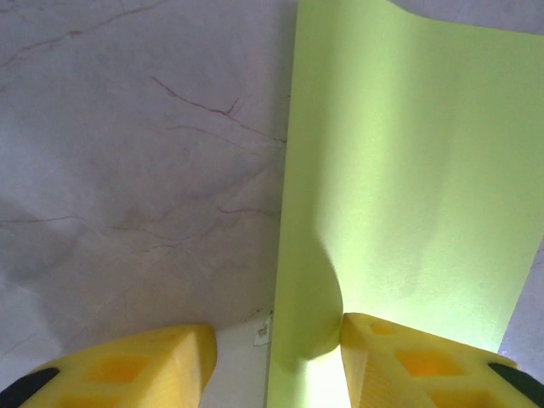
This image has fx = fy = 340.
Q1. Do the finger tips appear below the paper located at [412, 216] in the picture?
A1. yes

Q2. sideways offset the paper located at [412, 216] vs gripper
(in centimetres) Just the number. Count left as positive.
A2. -4.0

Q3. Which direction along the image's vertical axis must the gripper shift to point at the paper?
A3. up

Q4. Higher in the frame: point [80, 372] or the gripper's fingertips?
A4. the gripper's fingertips

